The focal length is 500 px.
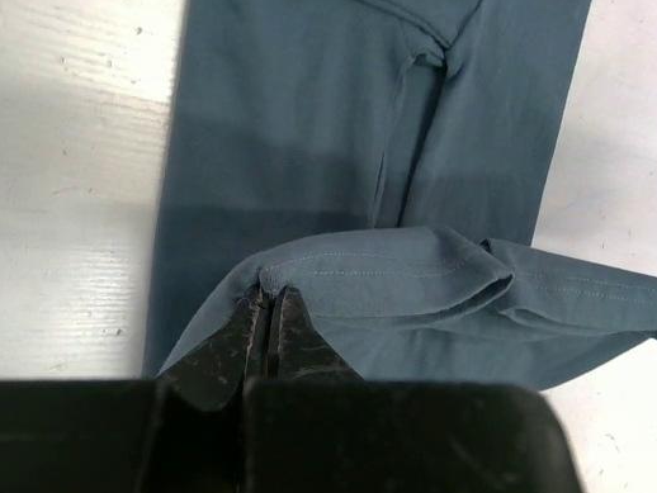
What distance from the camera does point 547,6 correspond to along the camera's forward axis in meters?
0.302

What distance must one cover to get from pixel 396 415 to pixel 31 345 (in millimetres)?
233

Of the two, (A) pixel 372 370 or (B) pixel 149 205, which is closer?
(B) pixel 149 205

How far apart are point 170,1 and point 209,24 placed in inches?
0.75

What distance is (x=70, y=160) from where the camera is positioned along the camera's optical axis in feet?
0.679

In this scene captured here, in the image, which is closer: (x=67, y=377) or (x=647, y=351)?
(x=67, y=377)

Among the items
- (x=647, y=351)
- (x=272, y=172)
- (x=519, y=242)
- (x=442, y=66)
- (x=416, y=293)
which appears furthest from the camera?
(x=647, y=351)

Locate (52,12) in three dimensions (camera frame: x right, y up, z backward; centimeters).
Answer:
(-11.1, 9.5, -19.1)

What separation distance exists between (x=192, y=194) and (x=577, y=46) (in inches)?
10.27

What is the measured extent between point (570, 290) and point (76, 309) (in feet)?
0.729

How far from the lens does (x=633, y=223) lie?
0.404 m

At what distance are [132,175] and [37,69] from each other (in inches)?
2.24

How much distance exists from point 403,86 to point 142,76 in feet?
0.435

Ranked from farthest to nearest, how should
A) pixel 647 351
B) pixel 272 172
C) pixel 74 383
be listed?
pixel 647 351, pixel 272 172, pixel 74 383

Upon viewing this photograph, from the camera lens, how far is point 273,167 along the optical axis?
0.245 meters

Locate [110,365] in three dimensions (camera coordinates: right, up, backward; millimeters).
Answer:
(-107, -58, -236)

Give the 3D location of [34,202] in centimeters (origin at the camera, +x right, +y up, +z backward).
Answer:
(-12.6, 1.9, -20.4)

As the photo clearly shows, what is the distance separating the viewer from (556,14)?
12.07 inches

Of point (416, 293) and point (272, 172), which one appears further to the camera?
point (272, 172)

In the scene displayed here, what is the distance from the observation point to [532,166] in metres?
0.329

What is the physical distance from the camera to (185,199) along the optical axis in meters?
0.231

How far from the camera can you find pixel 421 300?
190 millimetres

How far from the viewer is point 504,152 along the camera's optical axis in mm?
314
